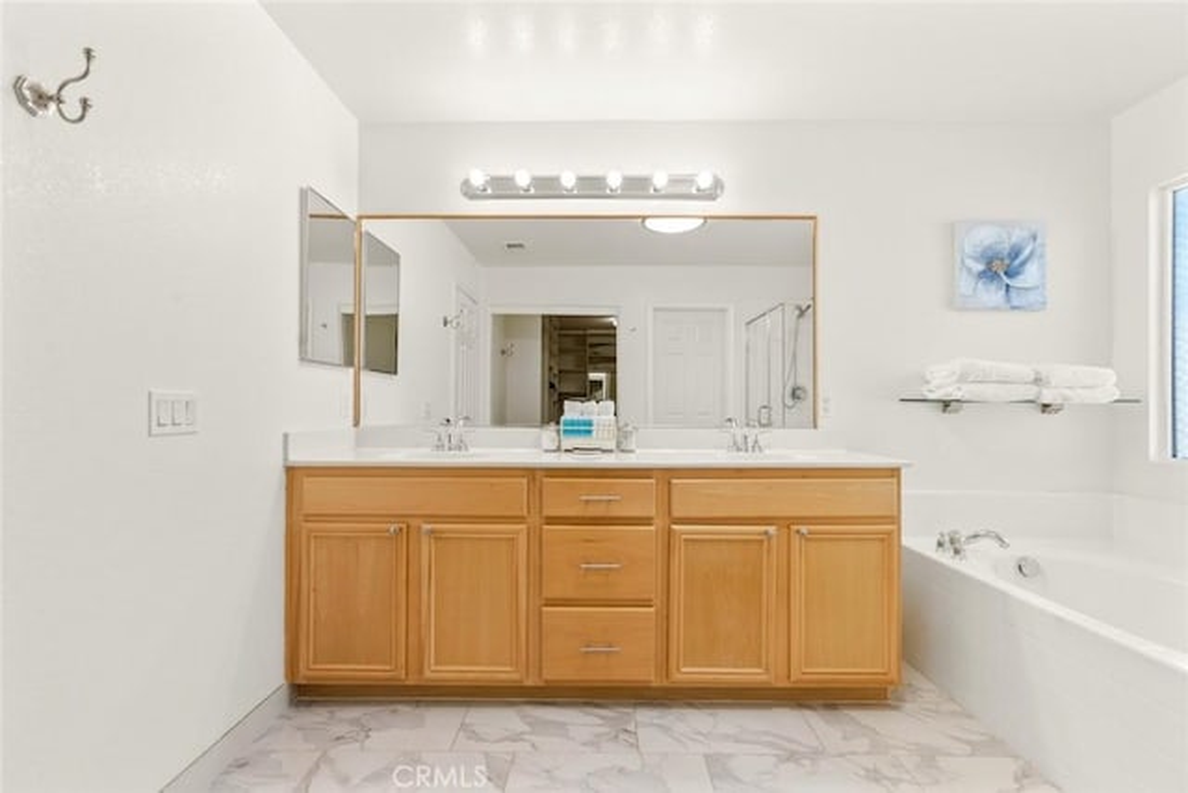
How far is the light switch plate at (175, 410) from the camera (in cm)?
168.7
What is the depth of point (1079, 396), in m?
2.72
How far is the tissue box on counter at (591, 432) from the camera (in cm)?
273.4
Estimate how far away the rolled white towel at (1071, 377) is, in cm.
272.4
